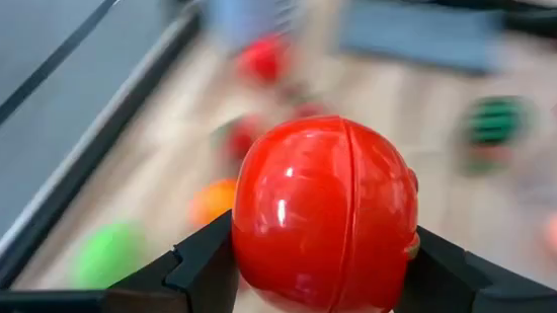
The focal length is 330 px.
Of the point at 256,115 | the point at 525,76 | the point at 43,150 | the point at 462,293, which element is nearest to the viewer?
the point at 462,293

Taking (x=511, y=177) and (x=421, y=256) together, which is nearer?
(x=421, y=256)

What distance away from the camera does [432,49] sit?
0.49m

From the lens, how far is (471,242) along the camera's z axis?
35.1cm

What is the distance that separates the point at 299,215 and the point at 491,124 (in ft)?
1.28

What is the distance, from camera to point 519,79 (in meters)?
0.48

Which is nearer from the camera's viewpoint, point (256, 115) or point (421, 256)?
point (421, 256)

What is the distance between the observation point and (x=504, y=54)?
1.663ft

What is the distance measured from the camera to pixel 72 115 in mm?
1576

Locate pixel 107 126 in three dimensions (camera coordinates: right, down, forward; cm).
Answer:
(-20.7, -3.7, 39.5)

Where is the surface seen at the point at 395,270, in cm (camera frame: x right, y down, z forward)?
(2.6, 2.6, 7.3)

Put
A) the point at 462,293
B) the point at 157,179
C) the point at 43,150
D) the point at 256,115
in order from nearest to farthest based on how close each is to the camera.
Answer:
the point at 462,293 → the point at 157,179 → the point at 256,115 → the point at 43,150

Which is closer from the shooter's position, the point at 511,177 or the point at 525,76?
the point at 511,177

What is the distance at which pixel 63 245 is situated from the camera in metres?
0.33

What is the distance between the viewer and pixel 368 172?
7.2 centimetres

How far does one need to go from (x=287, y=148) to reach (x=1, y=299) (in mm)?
56

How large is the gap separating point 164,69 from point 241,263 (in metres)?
0.43

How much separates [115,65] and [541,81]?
5.944 feet

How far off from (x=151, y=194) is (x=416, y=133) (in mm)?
334

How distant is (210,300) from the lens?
7.1 cm

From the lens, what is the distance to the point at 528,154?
41.4 centimetres

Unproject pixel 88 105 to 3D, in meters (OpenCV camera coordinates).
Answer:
(-0.934, -0.248, 1.605)

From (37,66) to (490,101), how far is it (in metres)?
2.10
